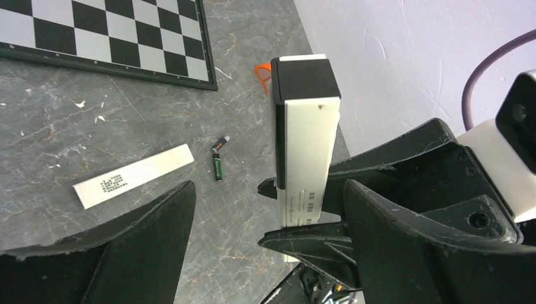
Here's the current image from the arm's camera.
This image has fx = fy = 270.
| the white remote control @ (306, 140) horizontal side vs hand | Right. |
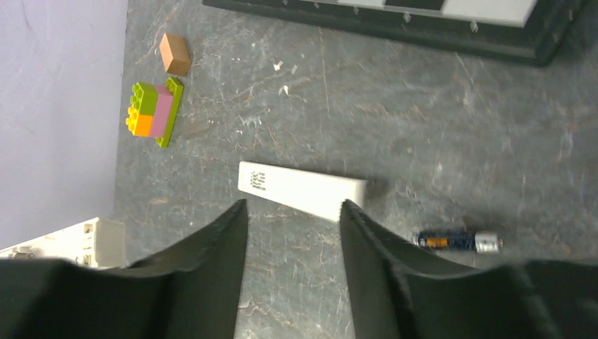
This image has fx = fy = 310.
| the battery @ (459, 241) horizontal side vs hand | Right. |
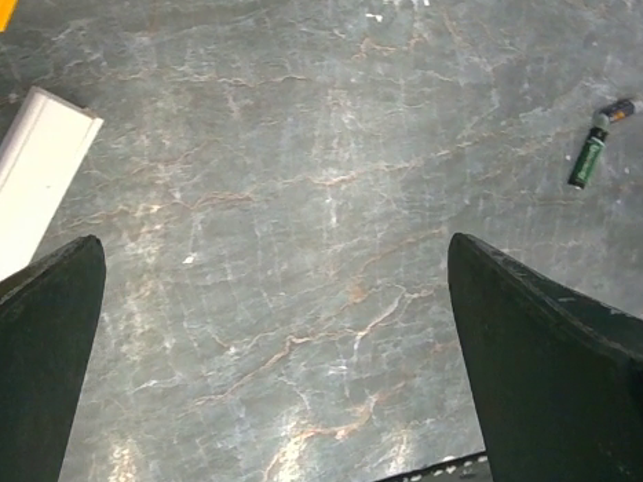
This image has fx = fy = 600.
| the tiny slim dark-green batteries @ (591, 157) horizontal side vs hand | Right. |
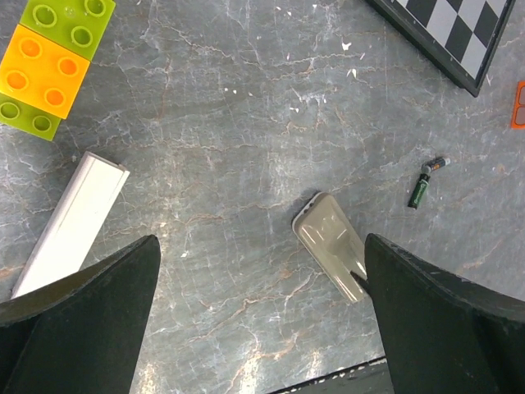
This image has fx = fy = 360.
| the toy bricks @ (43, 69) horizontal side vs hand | Left. |
